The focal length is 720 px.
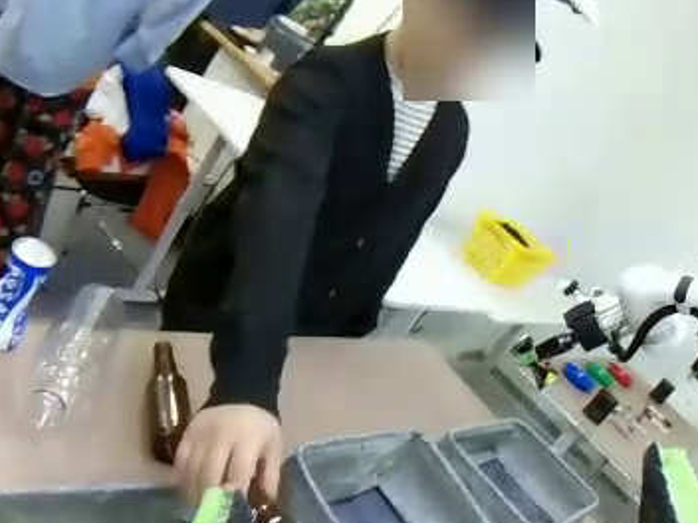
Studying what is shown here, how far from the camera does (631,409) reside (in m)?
2.449

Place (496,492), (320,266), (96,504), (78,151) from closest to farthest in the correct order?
(96,504) < (496,492) < (320,266) < (78,151)

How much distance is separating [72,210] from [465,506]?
6.391ft

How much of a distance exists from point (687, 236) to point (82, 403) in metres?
3.323

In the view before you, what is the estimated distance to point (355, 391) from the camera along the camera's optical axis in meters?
1.185

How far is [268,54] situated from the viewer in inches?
126.02

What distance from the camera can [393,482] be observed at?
3.165ft

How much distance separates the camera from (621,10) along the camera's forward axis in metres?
2.937

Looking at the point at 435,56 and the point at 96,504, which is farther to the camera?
the point at 435,56

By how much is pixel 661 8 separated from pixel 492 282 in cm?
167.0

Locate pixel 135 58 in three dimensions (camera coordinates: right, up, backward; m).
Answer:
(-0.496, 0.469, -1.572)

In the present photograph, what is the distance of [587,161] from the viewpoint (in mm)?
3607

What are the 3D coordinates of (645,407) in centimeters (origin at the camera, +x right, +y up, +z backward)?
(114.5, -56.2, -258.4)

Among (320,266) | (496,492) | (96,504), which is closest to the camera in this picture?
(96,504)

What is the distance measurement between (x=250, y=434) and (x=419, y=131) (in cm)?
67.0

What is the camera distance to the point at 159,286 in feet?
9.306

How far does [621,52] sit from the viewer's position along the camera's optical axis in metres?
3.152

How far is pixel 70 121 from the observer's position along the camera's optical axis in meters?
1.619

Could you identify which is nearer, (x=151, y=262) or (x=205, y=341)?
(x=205, y=341)

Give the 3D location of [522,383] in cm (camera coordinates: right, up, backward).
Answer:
(87.1, -61.4, -351.5)

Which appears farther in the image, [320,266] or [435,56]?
[320,266]

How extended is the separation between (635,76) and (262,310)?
10.214 feet

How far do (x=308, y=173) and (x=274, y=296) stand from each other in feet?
0.707
